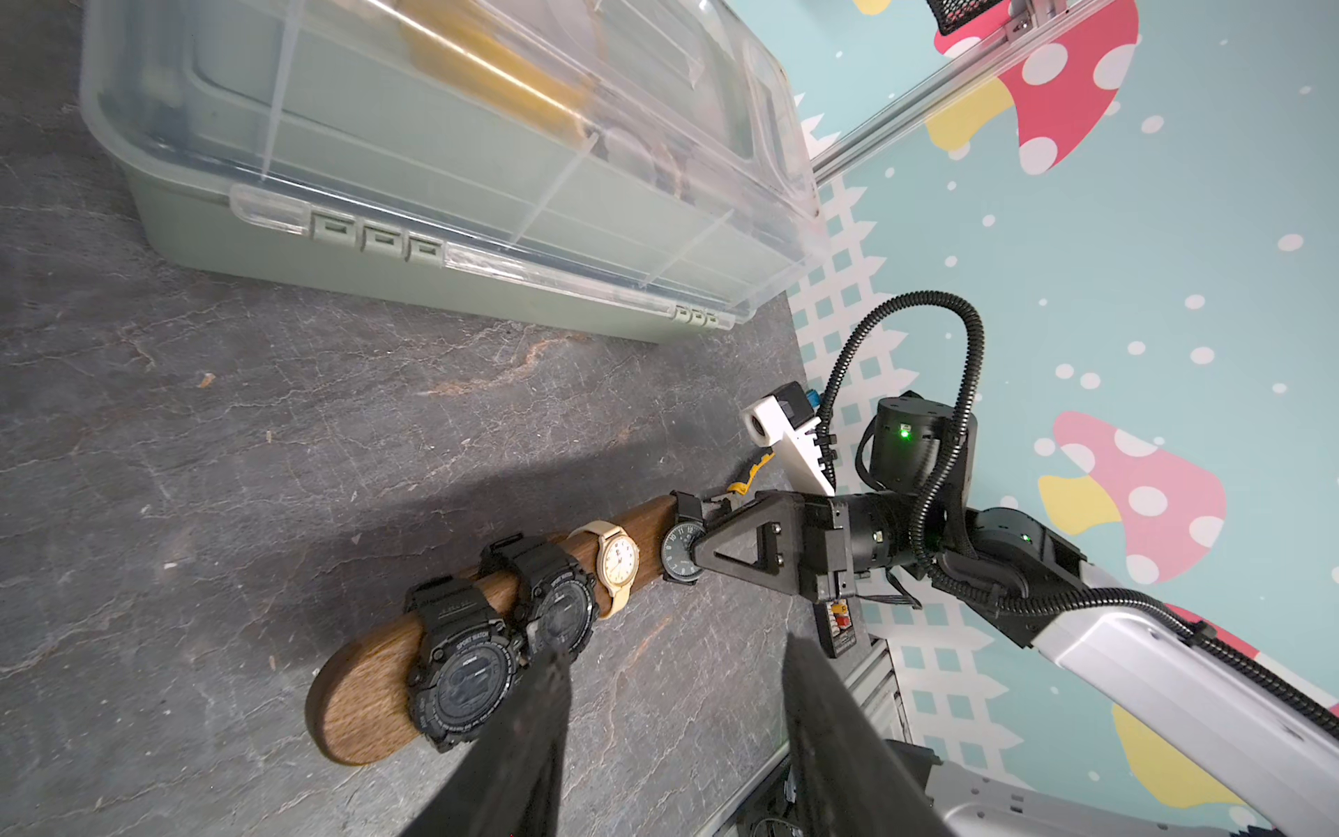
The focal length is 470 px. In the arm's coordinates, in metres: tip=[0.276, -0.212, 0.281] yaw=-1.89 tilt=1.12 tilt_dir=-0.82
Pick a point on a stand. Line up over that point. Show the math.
Stand: at (363, 696)
Spot straight below the gripper: (394, 657)
Gap right in the image: about -0.008 m
Gap up in the image: about -0.014 m
Image right, in the arm's axes = (cos(yaw), sin(yaw)) = (cos(-1.89), sin(-1.89)) = (-0.314, -0.949)
Image up, in the arm's axes = (-sin(yaw), cos(yaw)) = (0.949, -0.314)
Move = gap right * image right + gap up * image up = -0.008 * (-0.314, -0.949) + (-0.014) * (0.949, -0.314) = (-0.011, 0.012) m
New position = tip + move = (0.276, -0.212) + (-0.011, 0.012) = (0.265, -0.200) m
Length of the move = sqrt((-0.011)^2 + 0.012^2) = 0.016 m
Lined up before moving (within 0.02 m)? 0.016 < 0.02, so yes
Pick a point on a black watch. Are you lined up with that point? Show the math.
Black watch: at (681, 555)
Spot straight below the gripper: (394, 657)
Gap right in the image: about 0.181 m
Gap up in the image: about 0.060 m
Image right, in the arm's axes = (cos(yaw), sin(yaw)) = (cos(-1.89), sin(-1.89)) = (-0.314, -0.949)
Image up, in the arm's axes = (-sin(yaw), cos(yaw)) = (0.949, -0.314)
Move = gap right * image right + gap up * image up = 0.181 * (-0.314, -0.949) + 0.060 * (0.949, -0.314) = (0.000, -0.191) m
New position = tip + move = (0.276, -0.212) + (0.000, -0.191) = (0.276, -0.403) m
Length of the move = sqrt(0.000^2 + (-0.191)^2) = 0.191 m
Lined up (within 0.02 m)? 0.191 >= 0.02, so no
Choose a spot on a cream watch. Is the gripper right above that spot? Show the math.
Cream watch: at (616, 559)
Spot straight below the gripper: (394, 657)
Gap right in the image: about 0.120 m
Gap up in the image: about 0.052 m
Image right, in the arm's axes = (cos(yaw), sin(yaw)) = (cos(-1.89), sin(-1.89)) = (-0.314, -0.949)
Image up, in the arm's axes = (-sin(yaw), cos(yaw)) = (0.949, -0.314)
Move = gap right * image right + gap up * image up = 0.120 * (-0.314, -0.949) + 0.052 * (0.949, -0.314) = (0.012, -0.130) m
New position = tip + move = (0.276, -0.212) + (0.012, -0.130) = (0.288, -0.342) m
Length of the move = sqrt(0.012^2 + (-0.130)^2) = 0.131 m
Lined up (within 0.02 m)? 0.131 >= 0.02, so no
